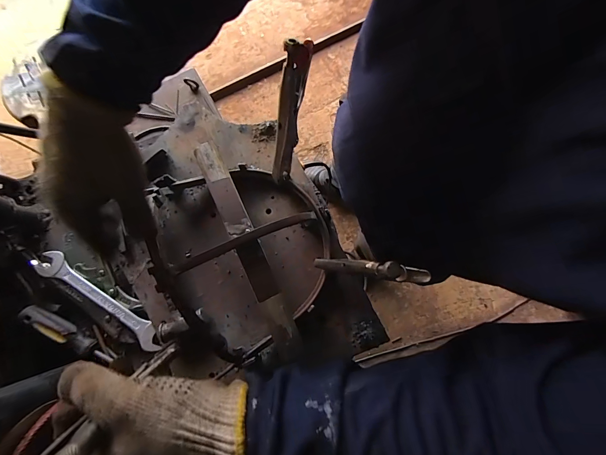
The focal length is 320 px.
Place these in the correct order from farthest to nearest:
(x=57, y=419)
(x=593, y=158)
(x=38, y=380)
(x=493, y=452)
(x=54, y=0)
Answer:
(x=54, y=0)
(x=38, y=380)
(x=57, y=419)
(x=493, y=452)
(x=593, y=158)

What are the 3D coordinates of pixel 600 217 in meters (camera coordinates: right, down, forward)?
(0.147, -0.005, 0.157)

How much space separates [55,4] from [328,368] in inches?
88.46

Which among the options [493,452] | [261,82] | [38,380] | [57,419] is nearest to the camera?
[493,452]

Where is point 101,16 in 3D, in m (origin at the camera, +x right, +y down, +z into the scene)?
(-0.137, -0.143, 0.215)

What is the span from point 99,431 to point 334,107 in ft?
4.410

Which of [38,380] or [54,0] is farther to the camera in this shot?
[54,0]

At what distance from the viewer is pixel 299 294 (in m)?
0.424

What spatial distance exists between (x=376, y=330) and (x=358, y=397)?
0.560ft

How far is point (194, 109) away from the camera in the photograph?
466 millimetres

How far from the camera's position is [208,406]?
0.226m

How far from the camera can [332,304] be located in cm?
42.5

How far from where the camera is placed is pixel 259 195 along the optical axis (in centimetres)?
44.4

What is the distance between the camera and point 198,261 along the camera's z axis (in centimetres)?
32.4

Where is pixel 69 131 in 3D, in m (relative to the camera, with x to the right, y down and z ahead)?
(-0.184, -0.076, 0.249)

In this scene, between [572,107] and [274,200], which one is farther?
[274,200]

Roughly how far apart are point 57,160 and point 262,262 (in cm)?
19.8

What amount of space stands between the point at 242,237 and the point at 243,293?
4.95 inches

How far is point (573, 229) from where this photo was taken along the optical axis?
17.1cm

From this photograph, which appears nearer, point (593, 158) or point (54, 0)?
point (593, 158)

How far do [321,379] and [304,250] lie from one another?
198 mm

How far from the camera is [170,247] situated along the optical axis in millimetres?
436

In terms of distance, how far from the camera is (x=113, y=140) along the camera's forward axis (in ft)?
0.881
